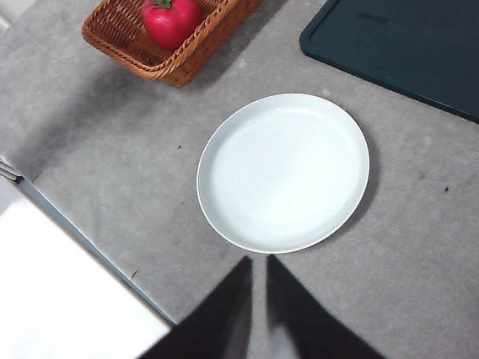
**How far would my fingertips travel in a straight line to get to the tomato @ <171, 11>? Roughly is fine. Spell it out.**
Four hundred thirty-two millimetres.

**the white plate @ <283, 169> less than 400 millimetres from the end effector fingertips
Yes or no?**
Yes.

